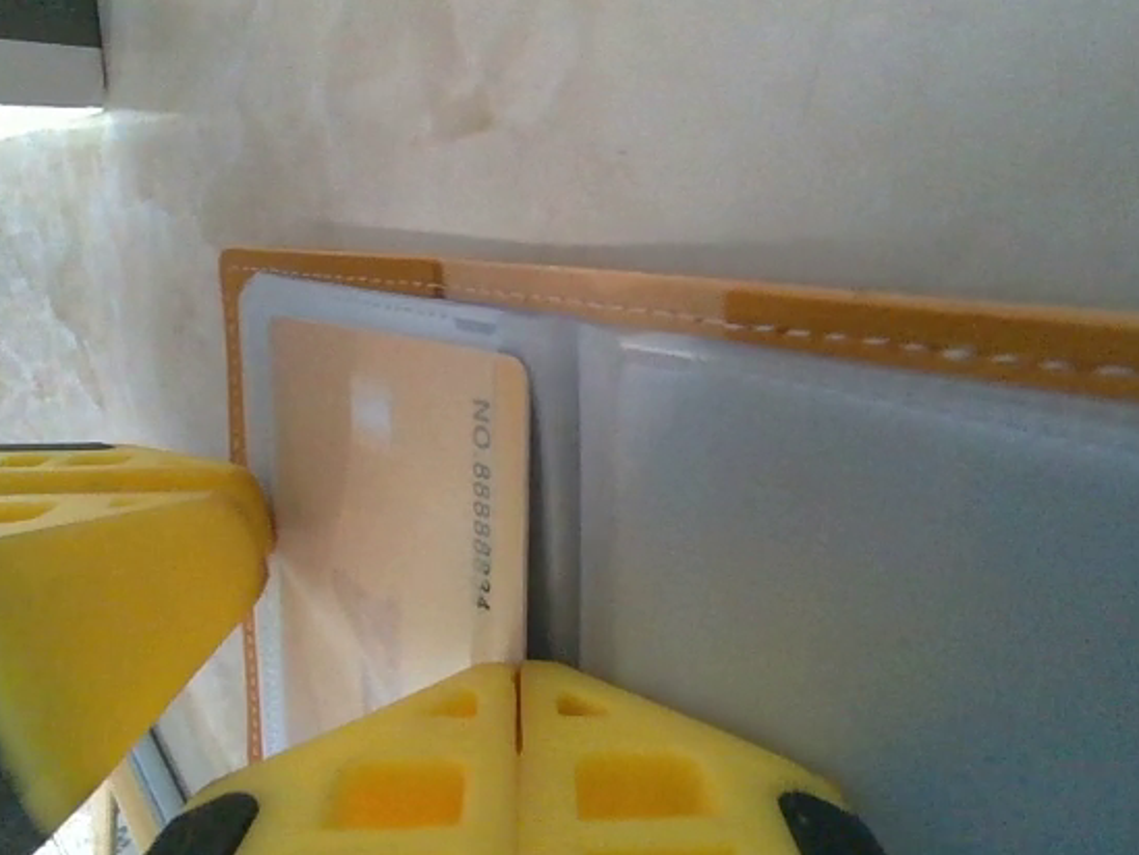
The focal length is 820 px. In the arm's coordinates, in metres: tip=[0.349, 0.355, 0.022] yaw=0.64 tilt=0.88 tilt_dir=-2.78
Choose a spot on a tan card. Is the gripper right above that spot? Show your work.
Tan card: pixel (399, 451)
Going straight down, the gripper lands at: (577, 674)
Gap right in the picture ≈ -0.027 m
Gap up in the picture ≈ 0.024 m
Picture right, in the arm's axes = (cos(yaw), sin(yaw)) = (cos(0.64), sin(0.64)) = (0.802, 0.597)
Picture up, in the arm's axes = (-sin(yaw), cos(yaw)) = (-0.597, 0.802)
Move = gap right × picture right + gap up × picture up = -0.027 × (0.802, 0.597) + 0.024 × (-0.597, 0.802) = (-0.036, 0.003) m
New position = tip + move = (0.349, 0.355) + (-0.036, 0.003) = (0.313, 0.358) m
Distance to move = √((-0.036)² + 0.003²) = 0.036 m
Lined up (within 0.02 m)? 0.036 ≥ 0.02, so no
